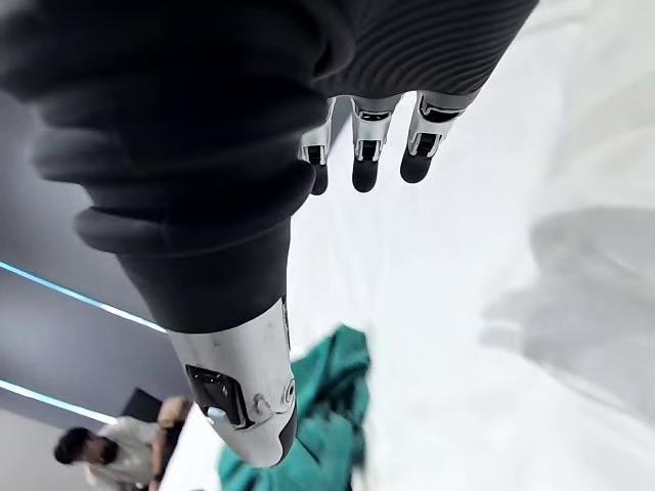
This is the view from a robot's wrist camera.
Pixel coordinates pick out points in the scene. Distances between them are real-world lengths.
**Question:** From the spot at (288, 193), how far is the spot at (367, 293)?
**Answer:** It comes to 308 mm.

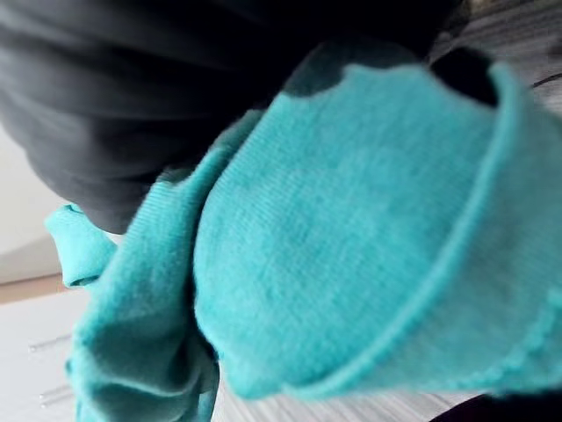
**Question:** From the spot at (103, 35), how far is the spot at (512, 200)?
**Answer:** It comes to 79 mm.

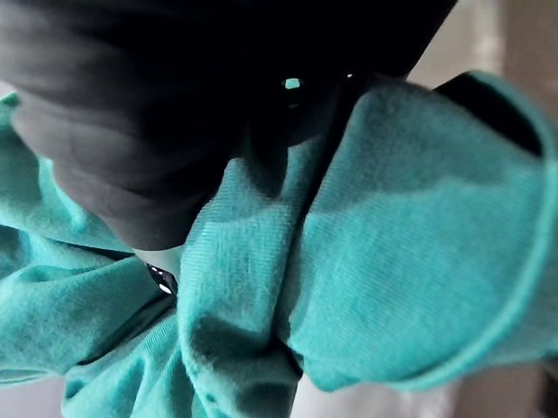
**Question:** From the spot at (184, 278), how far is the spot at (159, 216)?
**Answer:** It comes to 15 mm.

